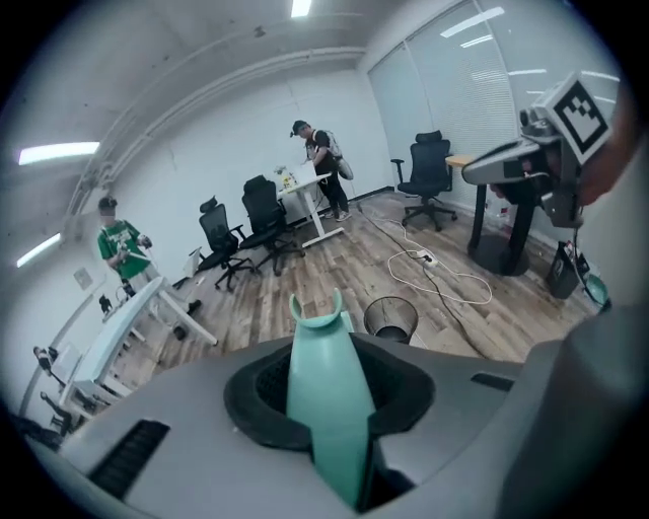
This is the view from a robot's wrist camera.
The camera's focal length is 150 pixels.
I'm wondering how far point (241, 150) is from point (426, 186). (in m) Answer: 2.87 m or so.
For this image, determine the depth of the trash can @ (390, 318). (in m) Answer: About 0.83 m from the camera.
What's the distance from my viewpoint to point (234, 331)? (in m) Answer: 1.18 m or so.
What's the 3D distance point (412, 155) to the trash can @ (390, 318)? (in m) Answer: Around 2.09 m.
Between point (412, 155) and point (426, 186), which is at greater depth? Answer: Probably point (412, 155).
